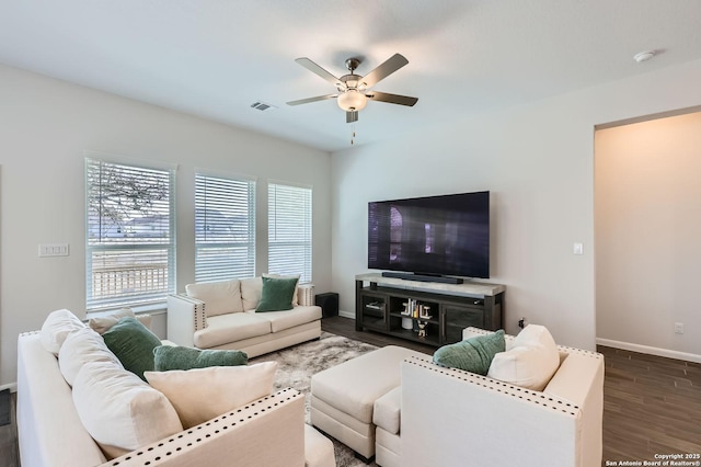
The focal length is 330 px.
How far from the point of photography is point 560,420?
4.04 ft

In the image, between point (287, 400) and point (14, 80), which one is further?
point (14, 80)

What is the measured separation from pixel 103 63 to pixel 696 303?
631 centimetres

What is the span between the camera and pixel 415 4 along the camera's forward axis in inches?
82.4

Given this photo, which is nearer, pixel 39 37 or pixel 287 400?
pixel 287 400

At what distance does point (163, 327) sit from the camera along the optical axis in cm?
386

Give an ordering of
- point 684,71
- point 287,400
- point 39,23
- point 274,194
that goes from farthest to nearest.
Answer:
point 274,194 > point 684,71 > point 39,23 > point 287,400

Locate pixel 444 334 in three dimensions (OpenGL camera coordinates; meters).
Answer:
(1.11, -1.20, -3.89)

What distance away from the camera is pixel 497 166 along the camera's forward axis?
157 inches

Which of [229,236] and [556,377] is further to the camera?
[229,236]

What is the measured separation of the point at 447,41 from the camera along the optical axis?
2.49 m

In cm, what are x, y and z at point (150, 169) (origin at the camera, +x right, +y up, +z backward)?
(-231, 74, -379)

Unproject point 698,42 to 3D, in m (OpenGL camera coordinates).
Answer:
(2.64, 1.45, -2.49)

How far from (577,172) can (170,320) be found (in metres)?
4.71

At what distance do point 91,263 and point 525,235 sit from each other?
4.72m

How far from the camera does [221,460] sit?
3.60 ft

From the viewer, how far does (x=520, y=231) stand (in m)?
3.81

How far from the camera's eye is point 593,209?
10.9 feet

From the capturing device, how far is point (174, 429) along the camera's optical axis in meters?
1.13

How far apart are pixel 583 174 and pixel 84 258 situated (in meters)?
5.17

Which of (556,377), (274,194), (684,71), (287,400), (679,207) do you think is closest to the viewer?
(287,400)

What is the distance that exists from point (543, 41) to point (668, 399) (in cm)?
308

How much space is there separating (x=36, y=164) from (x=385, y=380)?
3.64 m
